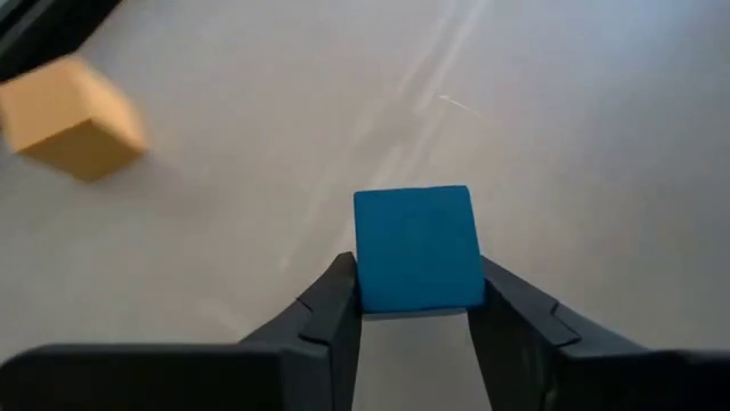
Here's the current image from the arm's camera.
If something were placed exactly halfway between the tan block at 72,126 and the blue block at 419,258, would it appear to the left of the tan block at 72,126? no
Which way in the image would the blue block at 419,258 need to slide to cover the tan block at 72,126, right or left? left
